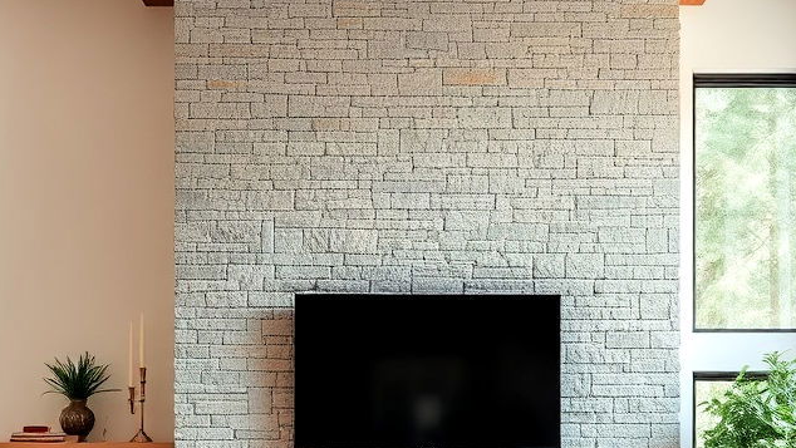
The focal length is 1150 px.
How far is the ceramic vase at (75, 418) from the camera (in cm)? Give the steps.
Endpoints: (78, 399), (78, 441)
Physical size ~ 21.5 cm
Apparent size = 441 - 399 = 42 px
Depth = focal length * physical size / apparent size = 1150 * 21.5 / 42 = 588.7 cm
